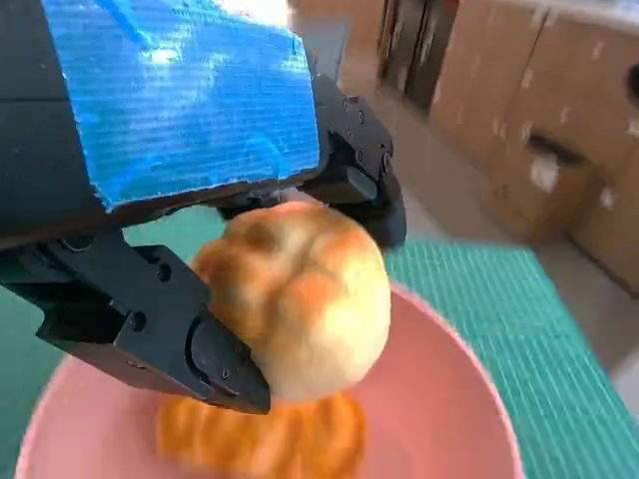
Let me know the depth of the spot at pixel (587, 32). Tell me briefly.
Maybe 144 cm.
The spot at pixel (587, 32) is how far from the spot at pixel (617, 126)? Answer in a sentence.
It comes to 38 cm.
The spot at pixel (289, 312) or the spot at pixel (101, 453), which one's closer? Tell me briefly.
The spot at pixel (289, 312).
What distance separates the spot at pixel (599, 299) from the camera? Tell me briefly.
Looks like 140 cm.
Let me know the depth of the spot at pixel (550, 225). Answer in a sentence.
The spot at pixel (550, 225) sits about 159 cm away.
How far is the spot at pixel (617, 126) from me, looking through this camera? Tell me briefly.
Somewhere near 137 cm.
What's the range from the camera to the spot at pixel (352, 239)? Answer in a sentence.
The spot at pixel (352, 239) sits about 12 cm away.
